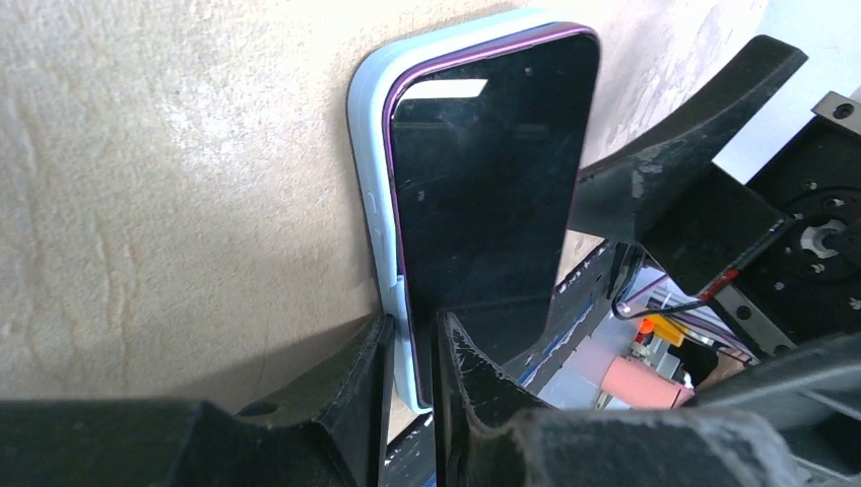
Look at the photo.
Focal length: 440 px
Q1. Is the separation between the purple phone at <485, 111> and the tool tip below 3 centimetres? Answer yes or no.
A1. no

